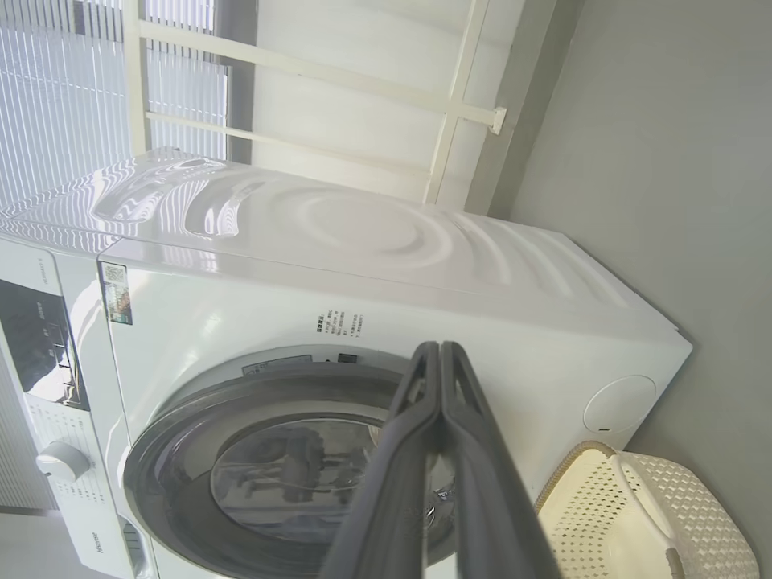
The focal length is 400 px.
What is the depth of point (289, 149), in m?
1.319
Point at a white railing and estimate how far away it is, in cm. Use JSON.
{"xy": [145, 30], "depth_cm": 100.2}
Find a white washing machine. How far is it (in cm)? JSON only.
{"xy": [220, 294], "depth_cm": 39.3}
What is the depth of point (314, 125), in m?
1.286
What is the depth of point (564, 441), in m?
0.580
